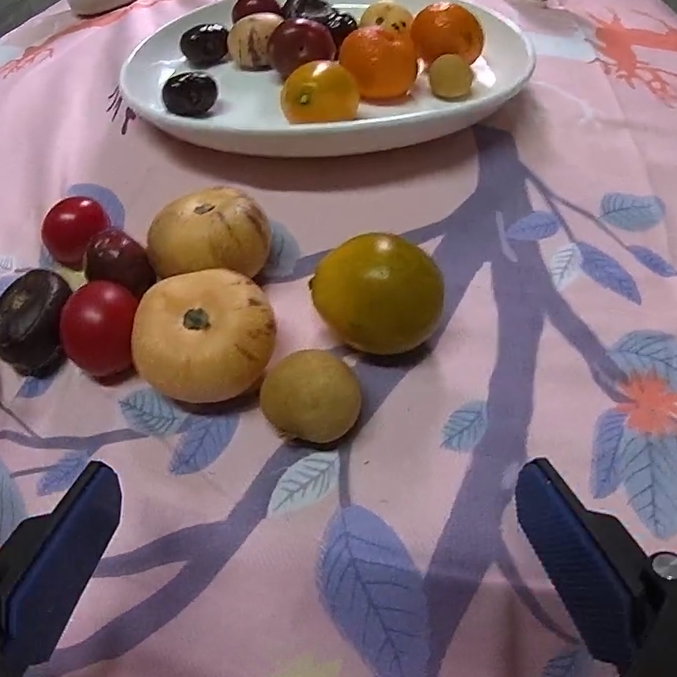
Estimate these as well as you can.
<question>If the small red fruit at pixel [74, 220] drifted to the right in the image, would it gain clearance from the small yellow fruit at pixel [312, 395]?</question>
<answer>no</answer>
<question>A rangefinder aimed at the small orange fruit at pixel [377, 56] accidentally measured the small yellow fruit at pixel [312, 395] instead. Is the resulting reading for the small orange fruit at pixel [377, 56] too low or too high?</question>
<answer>too low</answer>
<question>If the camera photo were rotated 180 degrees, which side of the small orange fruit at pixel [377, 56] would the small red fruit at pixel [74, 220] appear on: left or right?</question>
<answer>right</answer>
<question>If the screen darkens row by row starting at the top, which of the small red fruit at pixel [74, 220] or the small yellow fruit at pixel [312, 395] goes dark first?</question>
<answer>the small red fruit</answer>
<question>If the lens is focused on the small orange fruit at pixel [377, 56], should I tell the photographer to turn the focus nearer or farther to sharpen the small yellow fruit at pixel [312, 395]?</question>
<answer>nearer</answer>
